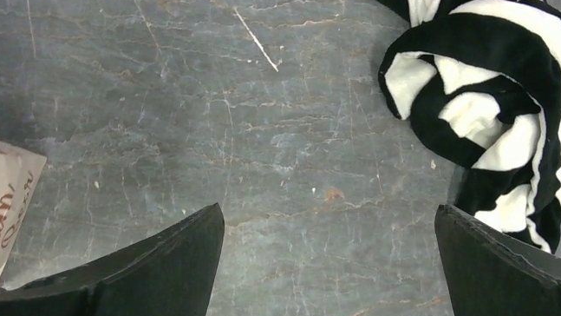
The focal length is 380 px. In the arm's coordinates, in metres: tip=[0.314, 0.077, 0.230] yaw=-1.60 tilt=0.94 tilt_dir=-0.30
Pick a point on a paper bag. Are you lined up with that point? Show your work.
Paper bag: pixel (3, 167)
Spot straight below the gripper: (250, 189)
Offset right in the image: about -0.164 m
Offset up in the image: about 0.018 m
Image right, in the arm's axes = (cos(yaw), sin(yaw)) = (cos(-1.60), sin(-1.60)) = (-0.029, -1.000)
Image up, in the arm's axes = (-sin(yaw), cos(yaw)) = (1.000, -0.029)
Move = offset right * image right + offset up * image up = -0.164 * (-0.029, -1.000) + 0.018 * (1.000, -0.029) = (0.023, 0.163) m
Goal = tip + move = (0.314, 0.077) + (0.023, 0.163) = (0.337, 0.240) m
Length of the move = sqrt(0.023^2 + 0.163^2) = 0.165 m
Lined up (within 0.02 m)? 0.165 >= 0.02, so no
